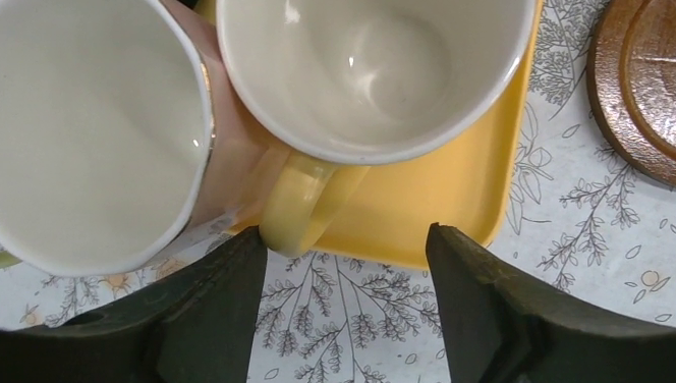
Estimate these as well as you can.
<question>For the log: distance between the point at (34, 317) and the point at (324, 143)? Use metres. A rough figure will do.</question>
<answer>roughly 0.25 metres</answer>
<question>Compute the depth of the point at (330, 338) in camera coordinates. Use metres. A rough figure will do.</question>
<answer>It's about 0.23 metres away.</answer>
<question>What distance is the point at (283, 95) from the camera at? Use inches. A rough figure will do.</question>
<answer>It's roughly 5 inches from the lens.</answer>
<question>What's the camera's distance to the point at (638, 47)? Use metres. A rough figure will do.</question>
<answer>Roughly 0.18 metres from the viewpoint.</answer>
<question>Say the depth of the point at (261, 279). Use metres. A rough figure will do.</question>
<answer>The point at (261, 279) sits about 0.13 metres away.</answer>
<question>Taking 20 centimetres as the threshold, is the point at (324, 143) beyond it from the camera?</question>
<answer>no</answer>
